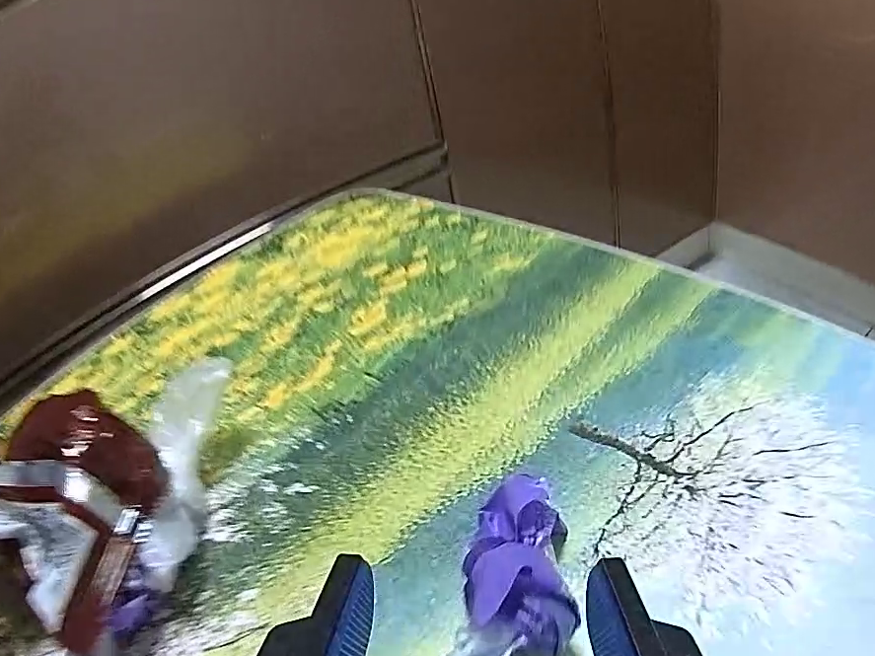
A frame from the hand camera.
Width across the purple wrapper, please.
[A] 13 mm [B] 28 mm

[B]

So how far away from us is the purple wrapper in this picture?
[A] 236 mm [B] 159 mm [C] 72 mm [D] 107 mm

[B]

